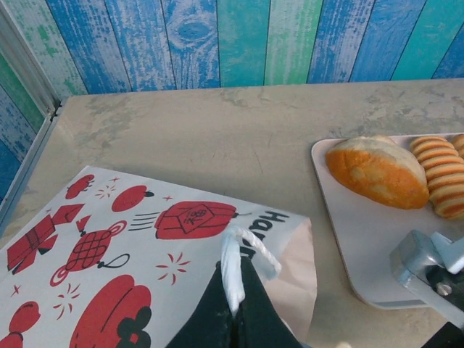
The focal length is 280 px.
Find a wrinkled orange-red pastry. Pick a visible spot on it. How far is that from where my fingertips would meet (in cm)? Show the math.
Where the fingertips would meet: at (235, 272), depth ≈ 9.5 cm
Wrinkled orange-red pastry: at (371, 166), depth ≈ 39.0 cm
Forward = object depth − fingertip depth = 39.0 − 9.5 = 29.5 cm
Right of the fingertips ≈ 19.1 cm
Down from the fingertips ≈ -4.4 cm
Straight-line distance = √(forward² + right² + down²) = √(29.5² + 19.1² + (-4.4)²) = 35.4 cm
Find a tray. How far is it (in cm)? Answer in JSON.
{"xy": [370, 228], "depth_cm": 38.7}
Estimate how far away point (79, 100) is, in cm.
57.8
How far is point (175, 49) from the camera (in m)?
0.549
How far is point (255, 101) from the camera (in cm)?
56.7
